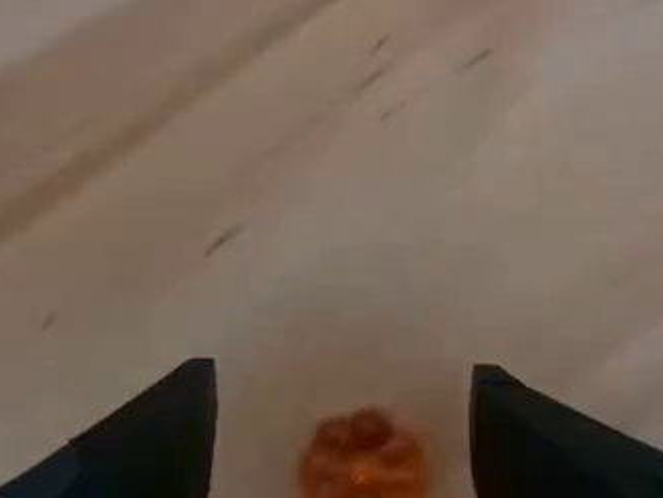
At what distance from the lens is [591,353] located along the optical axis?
12.2 centimetres

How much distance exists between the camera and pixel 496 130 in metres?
0.13

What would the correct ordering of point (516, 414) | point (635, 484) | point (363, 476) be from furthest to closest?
point (363, 476) → point (516, 414) → point (635, 484)

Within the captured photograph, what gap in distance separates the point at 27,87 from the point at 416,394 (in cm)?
9.8

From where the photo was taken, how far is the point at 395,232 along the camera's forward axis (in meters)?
0.13

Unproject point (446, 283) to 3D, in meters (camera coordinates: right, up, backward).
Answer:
(0.021, -0.007, -0.124)

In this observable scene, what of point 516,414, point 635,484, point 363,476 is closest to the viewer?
point 635,484

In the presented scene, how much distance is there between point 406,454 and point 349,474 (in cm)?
1.1

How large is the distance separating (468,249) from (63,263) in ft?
0.26

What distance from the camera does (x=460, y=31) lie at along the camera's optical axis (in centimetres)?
13.4

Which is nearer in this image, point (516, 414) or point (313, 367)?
point (516, 414)

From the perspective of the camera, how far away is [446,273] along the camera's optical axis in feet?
0.41

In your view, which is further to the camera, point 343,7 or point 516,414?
point 343,7

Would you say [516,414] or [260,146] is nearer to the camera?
[516,414]

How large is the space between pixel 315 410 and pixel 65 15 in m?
0.10

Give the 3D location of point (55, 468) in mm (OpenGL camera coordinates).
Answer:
(-29, -23, -66)

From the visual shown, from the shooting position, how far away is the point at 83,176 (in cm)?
12.7

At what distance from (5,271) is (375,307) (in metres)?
0.07

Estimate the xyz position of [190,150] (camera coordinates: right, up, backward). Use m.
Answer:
(-0.028, 0.019, -0.129)

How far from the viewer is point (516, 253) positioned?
4.94 inches

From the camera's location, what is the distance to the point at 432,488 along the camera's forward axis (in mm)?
117

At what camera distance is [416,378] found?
0.396 ft
